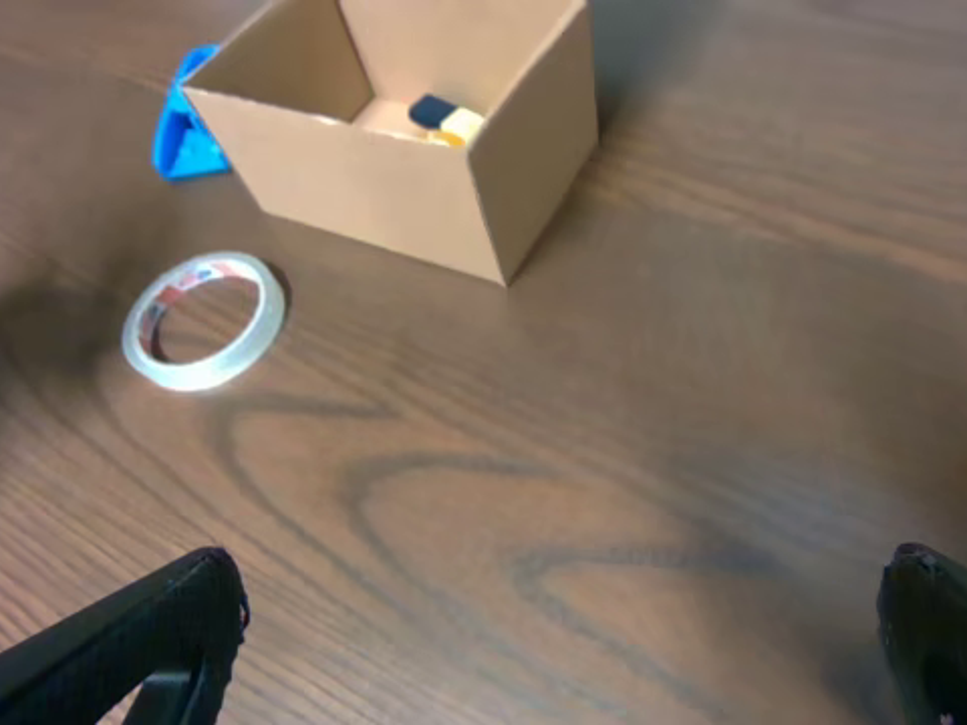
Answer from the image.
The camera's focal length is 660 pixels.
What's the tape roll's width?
9.4 cm
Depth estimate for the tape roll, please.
40.4 cm
